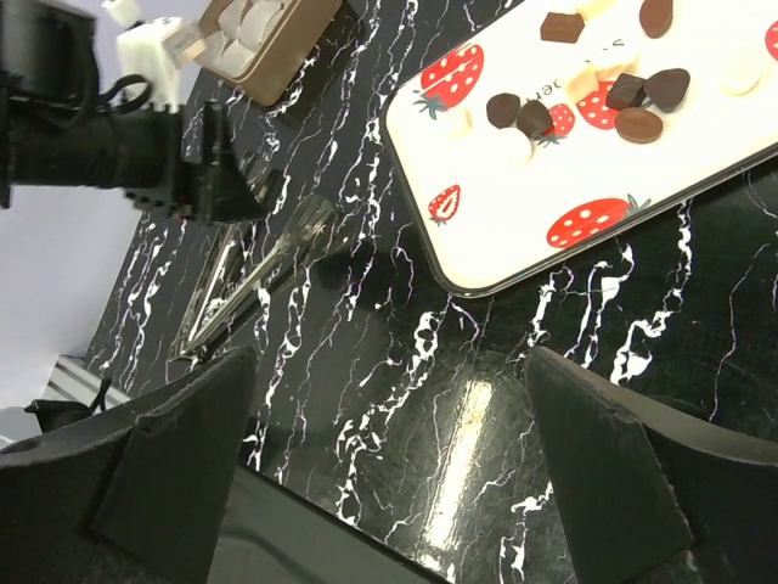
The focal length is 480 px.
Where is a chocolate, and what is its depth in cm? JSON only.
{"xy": [665, 88], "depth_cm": 36.8}
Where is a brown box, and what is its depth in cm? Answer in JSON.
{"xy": [271, 67], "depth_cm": 60.8}
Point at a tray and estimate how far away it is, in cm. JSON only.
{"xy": [495, 234], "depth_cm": 42.3}
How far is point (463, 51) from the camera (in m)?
0.490
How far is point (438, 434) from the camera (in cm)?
40.5
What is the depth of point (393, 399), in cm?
43.5
